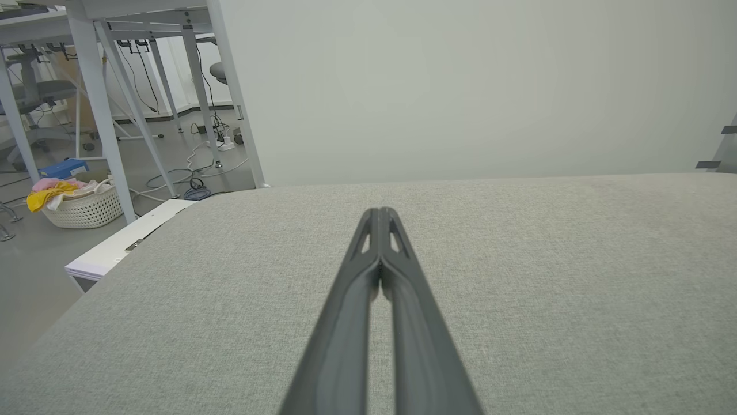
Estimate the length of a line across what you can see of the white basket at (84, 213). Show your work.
Real span ≈ 13.8 cm
Opposite edges: (78, 197), (91, 228)
Apparent span = √((91 - 78)² + (228 - 197)²) = 34 px
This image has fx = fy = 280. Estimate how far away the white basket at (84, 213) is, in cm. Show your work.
Distance = focal length · real span / apparent span = 280 · 13.8 / 34 = 113.6 cm
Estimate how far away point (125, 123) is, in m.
2.60
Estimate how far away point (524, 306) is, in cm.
24.8
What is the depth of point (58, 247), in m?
1.03
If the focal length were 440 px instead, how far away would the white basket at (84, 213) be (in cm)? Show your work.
Distance = focal length · real span / apparent span = 440 · 13.8 / 34 = 178.6 cm
